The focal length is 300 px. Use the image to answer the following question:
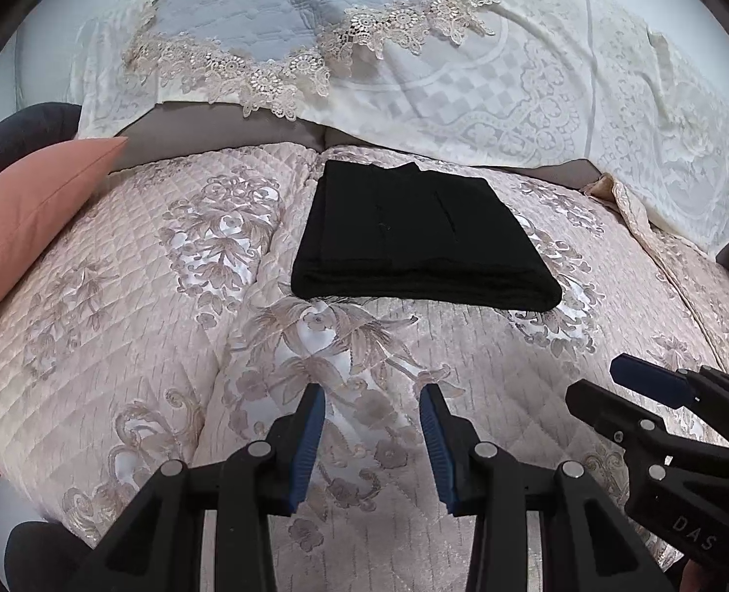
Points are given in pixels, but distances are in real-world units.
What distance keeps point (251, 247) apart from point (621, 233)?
546 mm

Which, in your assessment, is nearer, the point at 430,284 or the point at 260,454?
the point at 260,454

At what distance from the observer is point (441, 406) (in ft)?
0.32

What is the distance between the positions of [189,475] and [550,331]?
24.2cm

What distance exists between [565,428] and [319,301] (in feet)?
0.63

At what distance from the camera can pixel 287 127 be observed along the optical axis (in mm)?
456

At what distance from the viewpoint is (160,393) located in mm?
166

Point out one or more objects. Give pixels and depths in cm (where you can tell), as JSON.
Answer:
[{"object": "pink quilted bedspread", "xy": [130, 329], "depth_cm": 18.7}, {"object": "white lace-trimmed cover", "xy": [425, 64]}, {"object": "black pants", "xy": [415, 240], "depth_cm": 22.8}]

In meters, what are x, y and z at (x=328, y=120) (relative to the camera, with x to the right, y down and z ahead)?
(-0.063, -0.299, 0.451)

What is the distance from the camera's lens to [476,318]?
0.696ft

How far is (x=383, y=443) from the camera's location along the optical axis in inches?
5.67

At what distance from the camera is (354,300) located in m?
0.22

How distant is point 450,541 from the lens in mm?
106

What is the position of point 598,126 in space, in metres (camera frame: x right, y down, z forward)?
(0.427, -0.323, 0.367)

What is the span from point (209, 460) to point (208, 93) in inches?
21.48

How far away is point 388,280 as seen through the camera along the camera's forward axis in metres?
0.22

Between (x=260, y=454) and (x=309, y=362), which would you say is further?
(x=309, y=362)

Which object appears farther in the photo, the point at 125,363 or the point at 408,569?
the point at 125,363
